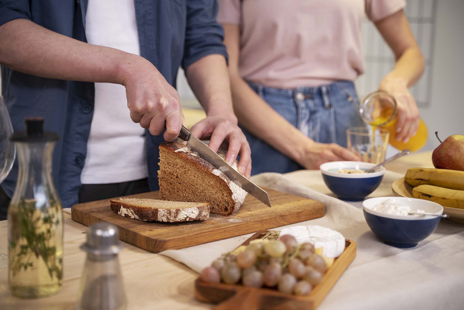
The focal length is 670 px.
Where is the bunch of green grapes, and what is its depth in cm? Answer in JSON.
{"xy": [270, 266], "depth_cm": 84.7}
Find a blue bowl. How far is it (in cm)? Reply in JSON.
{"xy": [402, 224], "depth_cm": 100.5}
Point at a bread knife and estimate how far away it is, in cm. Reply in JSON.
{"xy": [223, 166], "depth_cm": 122.6}
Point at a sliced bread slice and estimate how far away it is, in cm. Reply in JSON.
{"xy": [160, 210], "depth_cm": 111.5}
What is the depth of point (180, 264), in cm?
99.4
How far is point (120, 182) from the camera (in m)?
1.432
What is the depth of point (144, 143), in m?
1.439
